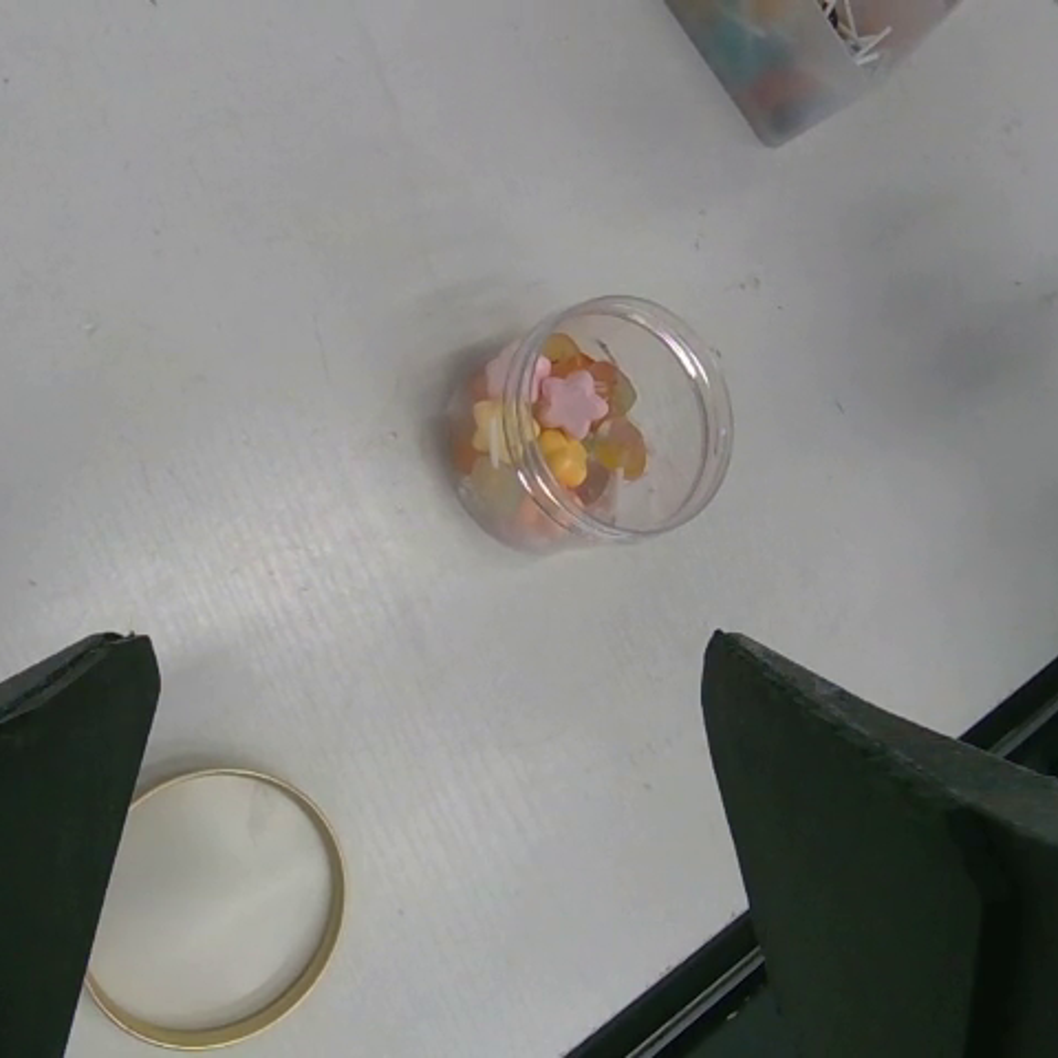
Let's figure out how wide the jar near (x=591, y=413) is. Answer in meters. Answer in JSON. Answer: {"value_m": 0.097}
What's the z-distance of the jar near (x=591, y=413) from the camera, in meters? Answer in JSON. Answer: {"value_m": 0.327}
